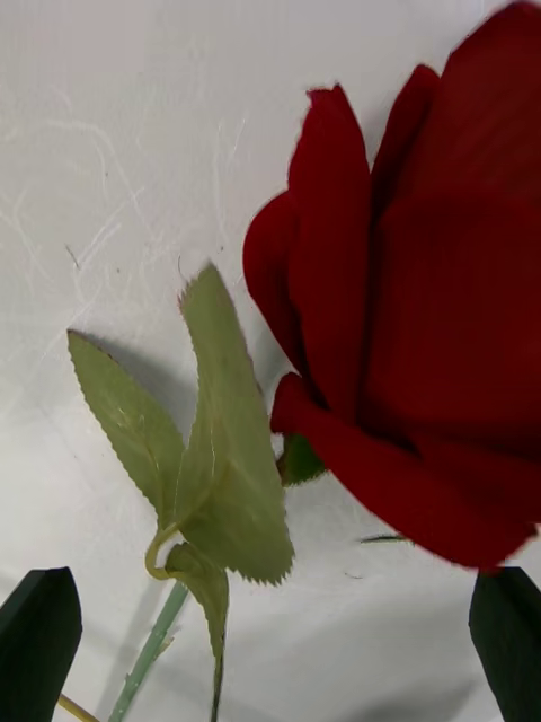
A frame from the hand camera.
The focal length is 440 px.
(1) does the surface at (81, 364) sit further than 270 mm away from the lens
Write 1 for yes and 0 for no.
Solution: 0
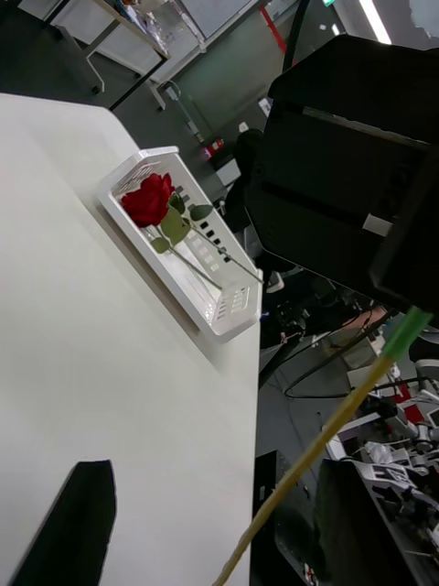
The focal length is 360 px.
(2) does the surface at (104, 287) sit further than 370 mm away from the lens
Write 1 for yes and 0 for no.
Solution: 1
